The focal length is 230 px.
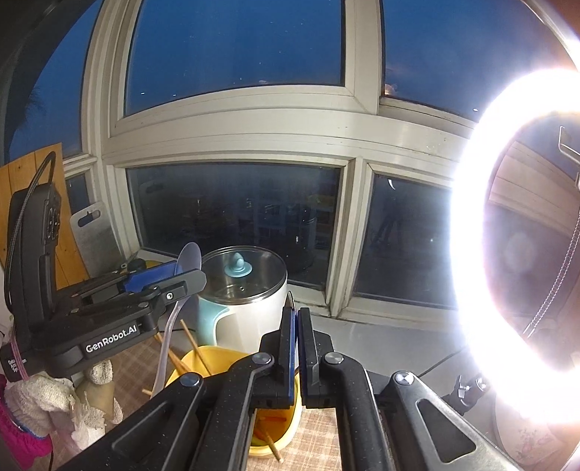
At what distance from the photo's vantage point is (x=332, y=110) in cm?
32.7

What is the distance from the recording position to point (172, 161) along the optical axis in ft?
1.557

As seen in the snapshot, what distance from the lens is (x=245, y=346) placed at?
0.350m

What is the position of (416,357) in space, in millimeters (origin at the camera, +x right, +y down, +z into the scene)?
(262, 247, 368)

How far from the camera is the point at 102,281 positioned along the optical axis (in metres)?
0.145

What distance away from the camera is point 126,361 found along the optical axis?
31.4 cm

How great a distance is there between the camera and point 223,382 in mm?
61

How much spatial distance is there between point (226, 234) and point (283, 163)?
0.765 feet

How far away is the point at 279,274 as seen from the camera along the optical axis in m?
0.375

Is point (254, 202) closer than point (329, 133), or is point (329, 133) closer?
point (329, 133)

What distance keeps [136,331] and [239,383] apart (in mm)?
76

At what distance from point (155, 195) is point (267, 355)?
0.645 meters

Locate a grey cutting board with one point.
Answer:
[94, 236]

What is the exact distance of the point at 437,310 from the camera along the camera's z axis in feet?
1.516

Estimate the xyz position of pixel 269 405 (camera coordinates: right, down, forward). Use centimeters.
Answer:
(-0.7, 5.7, 6.0)

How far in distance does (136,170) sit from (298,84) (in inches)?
20.74

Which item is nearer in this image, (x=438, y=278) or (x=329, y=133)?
(x=329, y=133)

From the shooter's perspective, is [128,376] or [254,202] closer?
[128,376]
